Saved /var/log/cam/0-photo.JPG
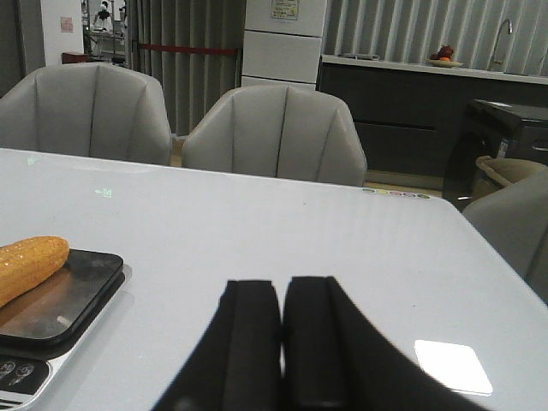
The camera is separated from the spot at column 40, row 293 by 38.5 cm.
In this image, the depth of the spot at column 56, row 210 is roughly 64.7 cm.
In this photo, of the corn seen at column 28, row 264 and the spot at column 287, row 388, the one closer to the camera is the spot at column 287, row 388.
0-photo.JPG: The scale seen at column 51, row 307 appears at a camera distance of 36.6 cm.
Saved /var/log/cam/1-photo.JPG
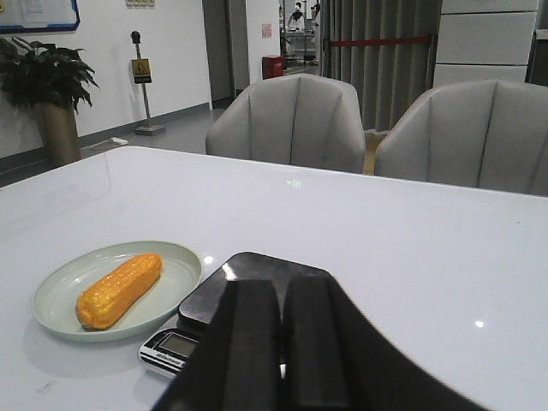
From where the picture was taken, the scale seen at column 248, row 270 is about 51.1 cm away.
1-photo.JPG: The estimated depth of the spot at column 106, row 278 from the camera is 49.0 cm.
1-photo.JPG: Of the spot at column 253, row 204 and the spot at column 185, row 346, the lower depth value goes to the spot at column 185, row 346.
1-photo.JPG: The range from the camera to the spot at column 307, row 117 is 126.3 cm.
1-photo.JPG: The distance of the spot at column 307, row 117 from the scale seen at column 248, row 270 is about 83.1 cm.
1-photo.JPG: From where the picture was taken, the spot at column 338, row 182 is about 88.6 cm away.
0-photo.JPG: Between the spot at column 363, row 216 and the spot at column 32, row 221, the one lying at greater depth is the spot at column 363, row 216.
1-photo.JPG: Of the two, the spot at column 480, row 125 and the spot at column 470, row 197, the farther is the spot at column 480, row 125.
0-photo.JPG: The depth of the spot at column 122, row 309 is 43.3 cm.
